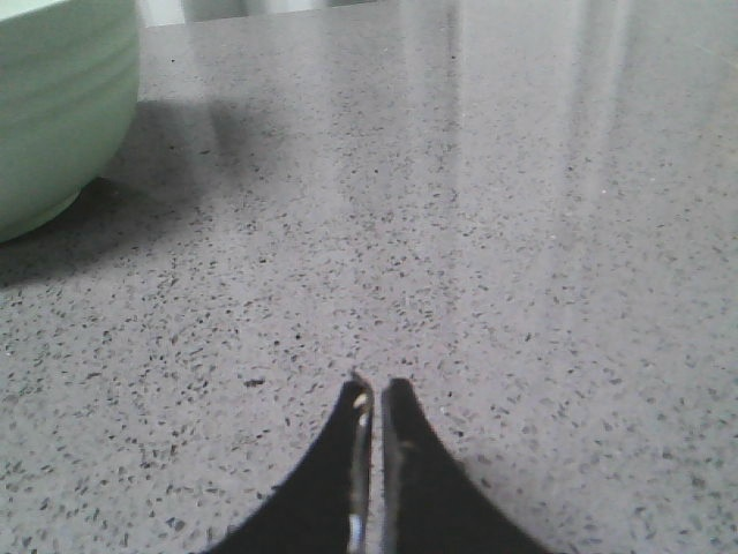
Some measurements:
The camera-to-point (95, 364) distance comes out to 0.193m.
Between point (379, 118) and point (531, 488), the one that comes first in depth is point (531, 488).
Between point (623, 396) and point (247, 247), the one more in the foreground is point (623, 396).
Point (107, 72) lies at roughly 0.228m from the camera.
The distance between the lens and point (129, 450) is 0.163m.
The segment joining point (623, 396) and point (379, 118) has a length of 0.228m.
